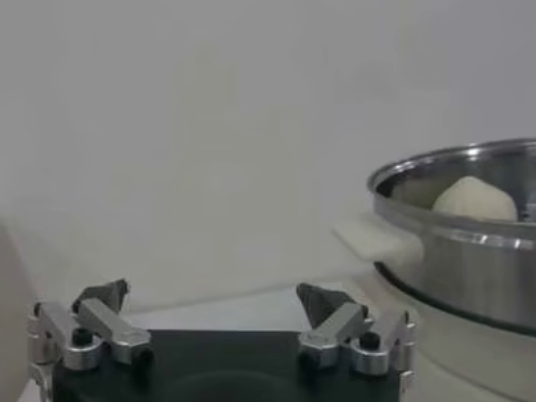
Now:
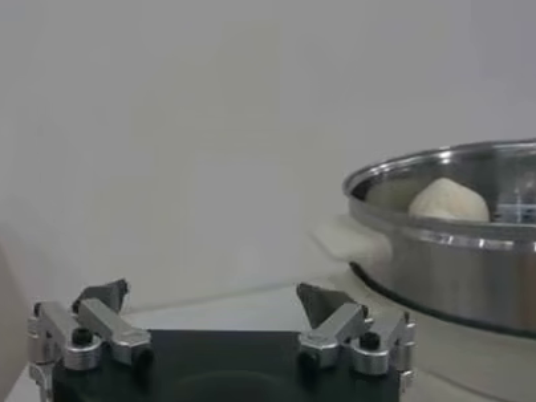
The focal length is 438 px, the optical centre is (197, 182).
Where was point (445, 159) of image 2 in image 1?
[472, 157]
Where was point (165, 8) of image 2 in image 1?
[179, 2]
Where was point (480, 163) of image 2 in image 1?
[509, 161]
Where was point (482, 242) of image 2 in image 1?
[517, 242]
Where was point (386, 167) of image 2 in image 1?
[411, 164]
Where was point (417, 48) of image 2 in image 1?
[437, 43]
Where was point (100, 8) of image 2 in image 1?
[113, 2]
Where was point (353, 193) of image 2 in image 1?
[378, 190]
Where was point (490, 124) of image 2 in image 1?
[511, 120]
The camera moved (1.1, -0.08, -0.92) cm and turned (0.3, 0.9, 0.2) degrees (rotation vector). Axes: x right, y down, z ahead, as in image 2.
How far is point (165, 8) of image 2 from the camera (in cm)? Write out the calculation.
In image 1: (179, 2)
Lens distortion: small
Corrected for the turn = (179, 2) rotated by (-0.3, -0.9, -0.2) degrees = (172, 5)
Shift in x = 172 - 165 = 7 px, too small to triangulate
Estimated depth ≈ 64.3 cm
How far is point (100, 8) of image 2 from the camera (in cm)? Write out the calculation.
In image 1: (113, 2)
Lens distortion: small
Corrected for the turn = (113, 2) rotated by (-0.3, -0.9, -0.2) degrees = (105, 4)
Shift in x = 105 - 100 = 5 px, too small to triangulate
Estimated depth ≈ 64.4 cm
